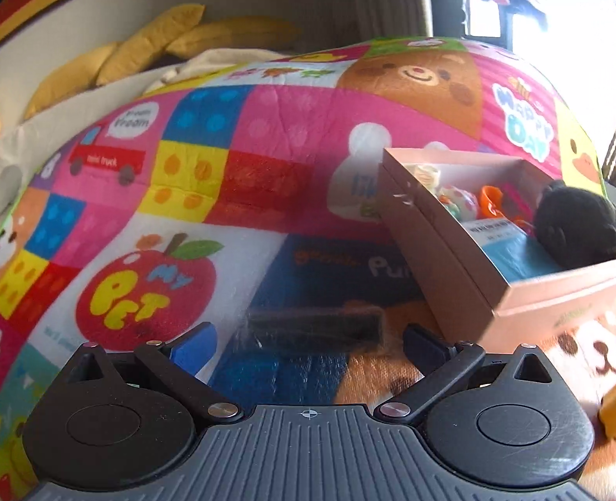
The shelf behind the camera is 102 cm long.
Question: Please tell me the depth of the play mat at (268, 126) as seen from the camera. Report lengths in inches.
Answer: 11.6

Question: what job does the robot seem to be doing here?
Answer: probably picking items into a box

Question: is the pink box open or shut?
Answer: The pink box is open at the top.

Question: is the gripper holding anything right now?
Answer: no clear grip, fingers look open

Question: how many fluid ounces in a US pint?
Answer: 16 fl oz

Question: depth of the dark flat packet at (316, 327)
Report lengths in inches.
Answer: 6.1

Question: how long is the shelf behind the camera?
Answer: 102 cm

